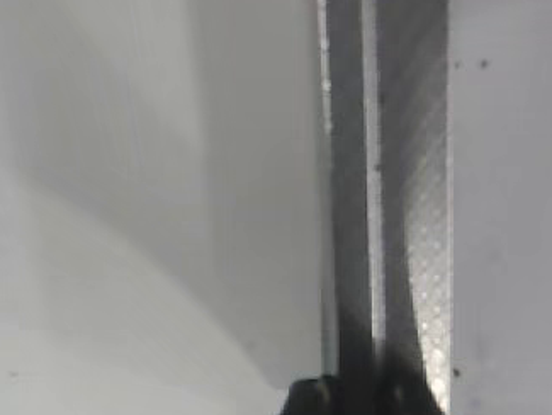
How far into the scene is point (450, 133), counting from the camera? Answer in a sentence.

It's 11.3 cm away.

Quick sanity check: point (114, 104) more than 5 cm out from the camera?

Yes.

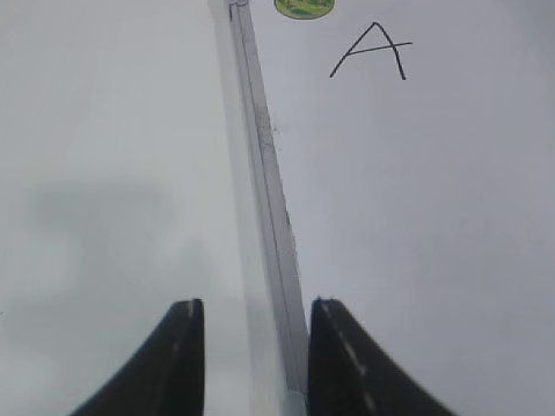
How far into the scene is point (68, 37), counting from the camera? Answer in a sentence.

It's 50.1 cm away.

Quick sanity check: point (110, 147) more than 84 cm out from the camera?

No.

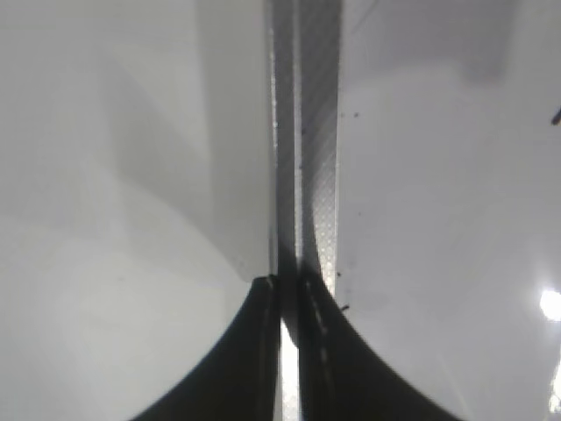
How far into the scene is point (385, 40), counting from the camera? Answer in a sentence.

It's 10.0 cm away.

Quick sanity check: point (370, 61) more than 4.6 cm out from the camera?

Yes.

